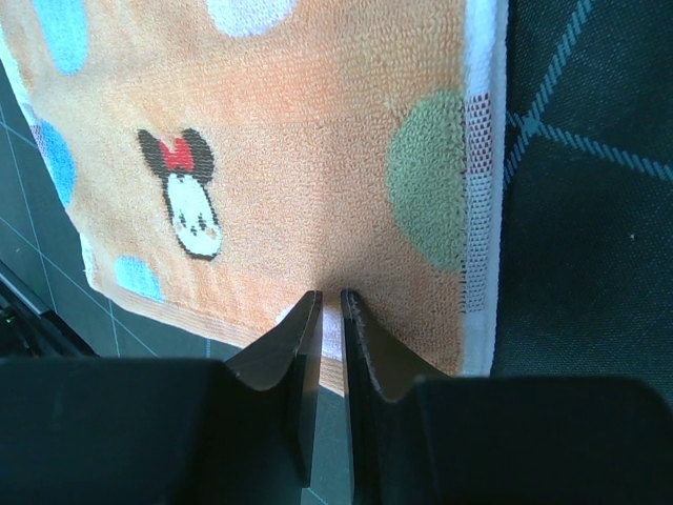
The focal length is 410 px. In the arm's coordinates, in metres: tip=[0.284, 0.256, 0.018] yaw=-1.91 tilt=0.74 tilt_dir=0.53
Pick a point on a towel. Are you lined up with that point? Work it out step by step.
Towel: pixel (248, 153)
Spot straight below the gripper: (330, 301)
Error right in the image ≈ -0.032 m
Error up in the image ≈ 0.050 m
Image right, in the arm's axes = (cos(yaw), sin(yaw)) = (cos(-1.91), sin(-1.91)) = (-0.333, -0.943)
Image up, in the arm's axes = (-sin(yaw), cos(yaw)) = (0.943, -0.333)
Move = error right × image right + error up × image up = -0.032 × (-0.333, -0.943) + 0.050 × (0.943, -0.333) = (0.058, 0.014) m
Goal = tip + move = (0.284, 0.256) + (0.058, 0.014) = (0.342, 0.270) m
Distance to move = √(0.058² + 0.014²) = 0.060 m
Lined up (within 0.02 m)? 0.060 ≥ 0.02, so no
